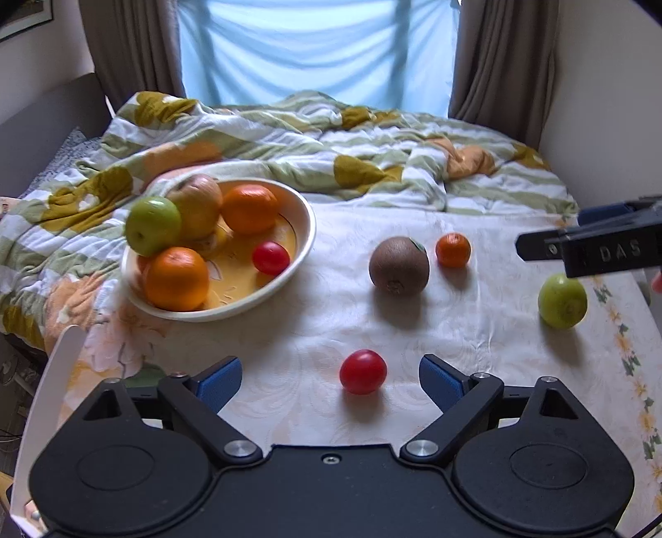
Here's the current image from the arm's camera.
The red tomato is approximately 33 millimetres in width.
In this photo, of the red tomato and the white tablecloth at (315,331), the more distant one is the white tablecloth.
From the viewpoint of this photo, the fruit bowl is 271 millimetres away.
